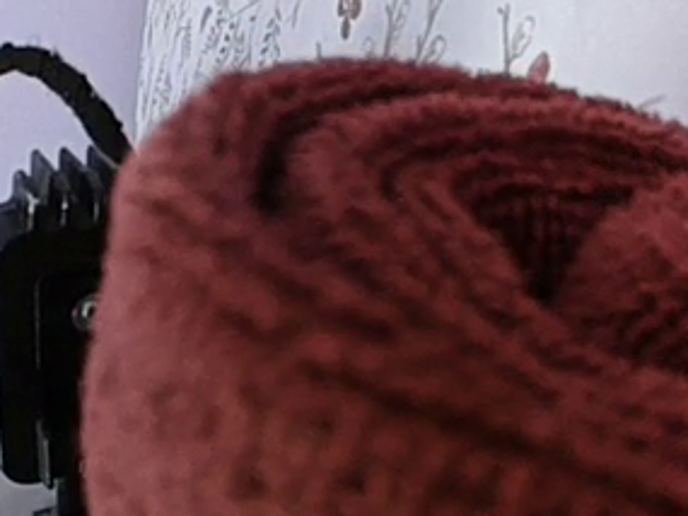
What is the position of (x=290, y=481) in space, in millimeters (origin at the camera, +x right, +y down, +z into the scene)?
(-3, 11, 38)

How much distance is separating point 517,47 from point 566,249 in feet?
0.29

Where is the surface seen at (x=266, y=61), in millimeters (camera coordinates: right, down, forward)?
(-26, -66, 270)

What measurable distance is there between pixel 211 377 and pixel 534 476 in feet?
0.05

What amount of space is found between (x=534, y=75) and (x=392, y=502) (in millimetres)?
102

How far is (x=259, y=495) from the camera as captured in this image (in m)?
0.04

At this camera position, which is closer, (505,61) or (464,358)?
(464,358)

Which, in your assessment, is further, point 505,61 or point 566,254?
point 505,61

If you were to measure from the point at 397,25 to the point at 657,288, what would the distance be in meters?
0.14

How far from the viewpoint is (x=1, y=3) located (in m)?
0.62

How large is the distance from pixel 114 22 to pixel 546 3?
23.54 inches

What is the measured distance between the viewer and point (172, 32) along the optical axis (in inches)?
18.06

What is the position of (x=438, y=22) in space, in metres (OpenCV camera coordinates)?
(0.018, -0.047, 0.159)

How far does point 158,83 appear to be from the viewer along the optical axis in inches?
19.44

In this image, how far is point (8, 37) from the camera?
0.62m

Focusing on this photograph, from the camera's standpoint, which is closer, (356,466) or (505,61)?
(356,466)

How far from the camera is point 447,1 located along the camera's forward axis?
0.16 m

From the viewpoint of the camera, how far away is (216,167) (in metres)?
0.04

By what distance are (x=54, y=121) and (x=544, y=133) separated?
631 millimetres

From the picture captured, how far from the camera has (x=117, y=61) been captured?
653mm

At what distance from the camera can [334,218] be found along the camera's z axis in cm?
4.4
